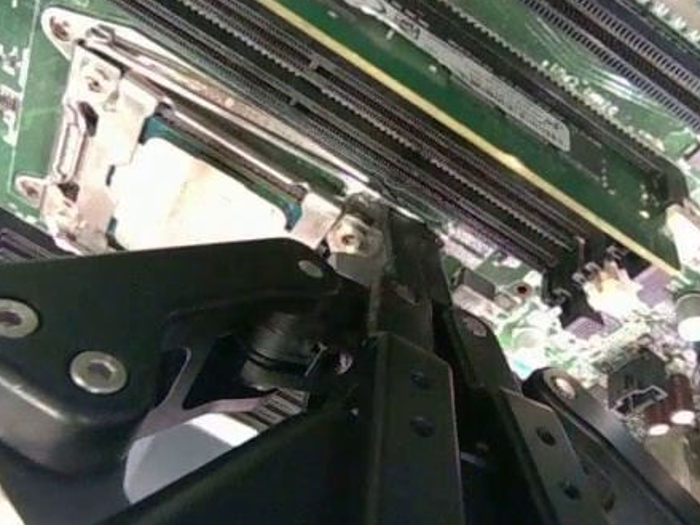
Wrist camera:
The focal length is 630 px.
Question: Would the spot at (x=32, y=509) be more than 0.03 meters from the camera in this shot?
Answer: Yes.

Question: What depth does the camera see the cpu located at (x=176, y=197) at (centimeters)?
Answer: Roughly 16.2 centimeters.

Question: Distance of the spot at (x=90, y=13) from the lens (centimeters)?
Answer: Roughly 14.2 centimeters.

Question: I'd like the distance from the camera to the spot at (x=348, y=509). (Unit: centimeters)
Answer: Roughly 7.1 centimeters.

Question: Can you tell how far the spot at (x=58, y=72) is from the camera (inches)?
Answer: Roughly 6.1 inches.

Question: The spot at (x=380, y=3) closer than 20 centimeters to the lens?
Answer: Yes.

